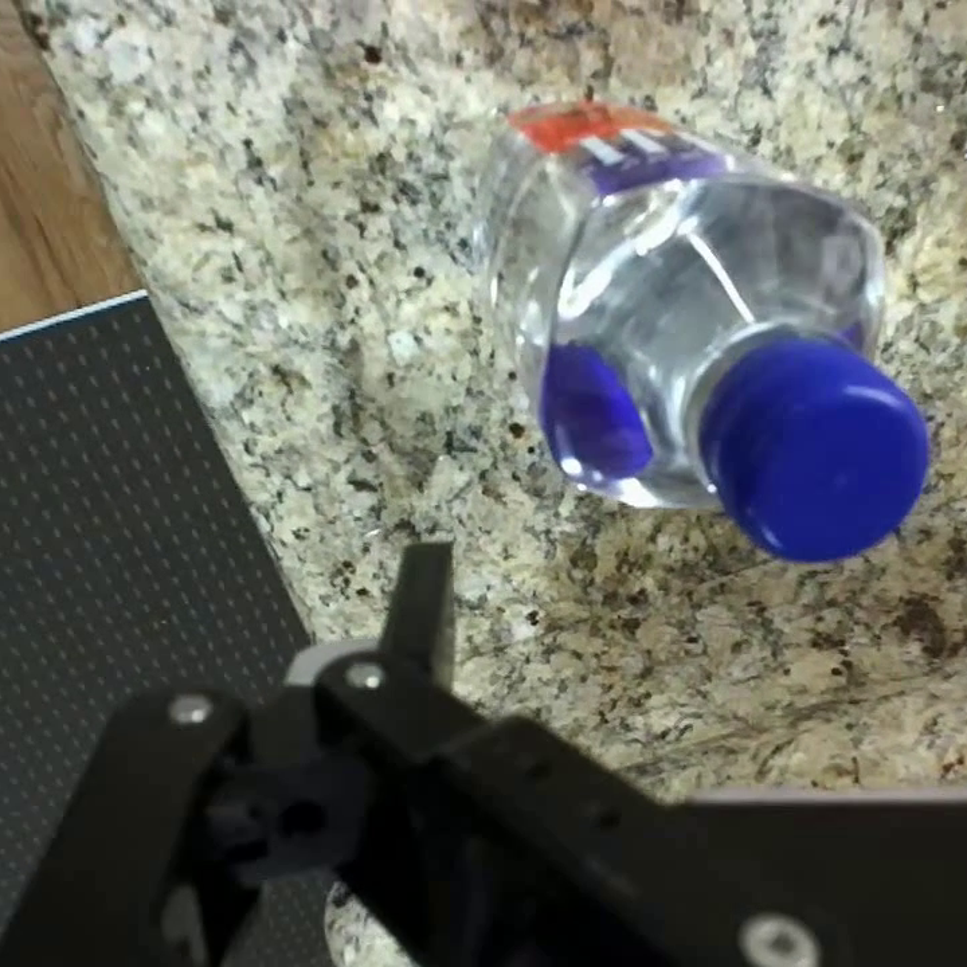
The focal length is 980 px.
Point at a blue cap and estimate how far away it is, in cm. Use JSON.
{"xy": [813, 438], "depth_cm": 13.3}
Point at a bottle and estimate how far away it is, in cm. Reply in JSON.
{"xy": [681, 270], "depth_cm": 15.9}
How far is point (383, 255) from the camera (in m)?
0.29
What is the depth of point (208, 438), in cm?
119.3
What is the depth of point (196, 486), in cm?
122.0
